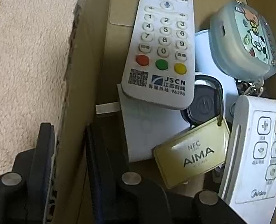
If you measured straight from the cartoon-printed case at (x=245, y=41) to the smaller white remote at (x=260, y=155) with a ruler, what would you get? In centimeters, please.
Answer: 7.0 cm.
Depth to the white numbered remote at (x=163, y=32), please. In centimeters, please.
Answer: 15.4 cm.
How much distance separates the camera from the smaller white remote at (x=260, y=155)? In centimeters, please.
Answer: 14.1 cm.
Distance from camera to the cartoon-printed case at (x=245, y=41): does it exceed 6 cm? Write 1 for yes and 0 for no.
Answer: 1
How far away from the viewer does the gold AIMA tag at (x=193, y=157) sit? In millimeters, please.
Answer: 152 mm.
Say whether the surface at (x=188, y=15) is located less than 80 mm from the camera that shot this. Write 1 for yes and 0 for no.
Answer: 0
